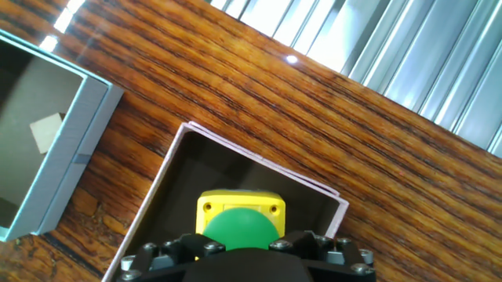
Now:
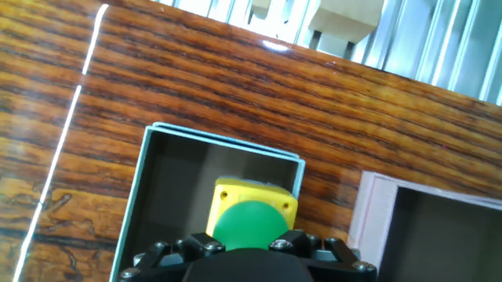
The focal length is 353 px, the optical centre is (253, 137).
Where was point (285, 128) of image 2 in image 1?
[124, 60]
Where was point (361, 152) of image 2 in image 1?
[200, 104]
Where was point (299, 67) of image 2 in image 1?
[152, 0]
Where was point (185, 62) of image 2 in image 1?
out of view
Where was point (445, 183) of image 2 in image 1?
[284, 158]
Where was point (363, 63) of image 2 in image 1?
[223, 10]
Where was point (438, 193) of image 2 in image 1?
[232, 145]
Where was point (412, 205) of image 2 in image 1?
[239, 172]
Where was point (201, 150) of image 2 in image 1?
[25, 62]
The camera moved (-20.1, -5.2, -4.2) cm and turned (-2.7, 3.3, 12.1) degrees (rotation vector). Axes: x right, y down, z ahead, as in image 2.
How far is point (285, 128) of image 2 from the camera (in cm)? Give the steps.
In image 1: (124, 60)
Lens distortion: small
With the camera's turn undone = (124, 60) rotated by (2.7, -3.3, -12.1) degrees = (83, 72)
Disparity in x = 83 - 285 = -202 px
Pixels from centre = 83 - 253 = -170 px
Depth = (focal length × move right - pixels from centre × move ahead) / disparity = (353 × (-20.1) - (-170) × (-4.2)) / (-202) = (-7095.3 - 714) / (-202) = -7809.3 / (-202) = 38.7 cm
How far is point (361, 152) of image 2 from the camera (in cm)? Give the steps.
In image 1: (200, 104)
Lens distortion: small
With the camera's turn undone = (200, 104) rotated by (2.7, -3.3, -12.1) degrees = (171, 101)
Disparity in x = 171 - 361 = -190 px
Pixels from centre = 171 - 253 = -82 px
Depth = (focal length × move right - pixels from centre × move ahead) / disparity = (353 × (-20.1) - (-82) × (-4.2)) / (-190) = (-7095.3 - 344.4) / (-190) = -7439.7 / (-190) = 39.2 cm
